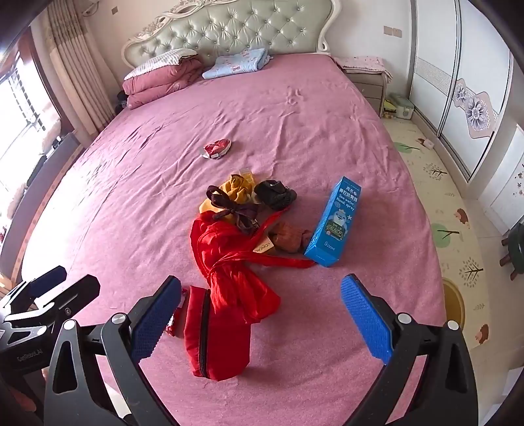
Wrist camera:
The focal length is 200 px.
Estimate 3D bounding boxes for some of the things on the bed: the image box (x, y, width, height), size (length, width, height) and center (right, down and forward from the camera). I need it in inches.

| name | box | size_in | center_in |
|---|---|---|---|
| blue nasal spray box | [305, 177, 56, 90] | [6.9, 2.1, 2.3] | [5.4, 0.5, 13.5] |
| red drawstring bag | [190, 211, 124, 113] | [7.9, 6.4, 3.3] | [-1.0, 2.7, 12.7] |

